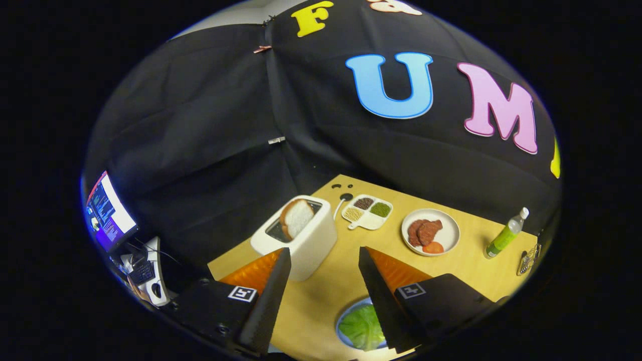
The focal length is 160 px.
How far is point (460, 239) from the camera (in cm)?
36.7
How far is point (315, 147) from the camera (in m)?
0.881
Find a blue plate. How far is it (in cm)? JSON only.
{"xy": [366, 301], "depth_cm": 28.3}
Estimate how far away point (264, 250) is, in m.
0.297
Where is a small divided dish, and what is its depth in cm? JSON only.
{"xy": [366, 212], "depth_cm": 54.5}
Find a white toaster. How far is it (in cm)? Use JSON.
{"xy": [311, 244], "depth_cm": 34.1}
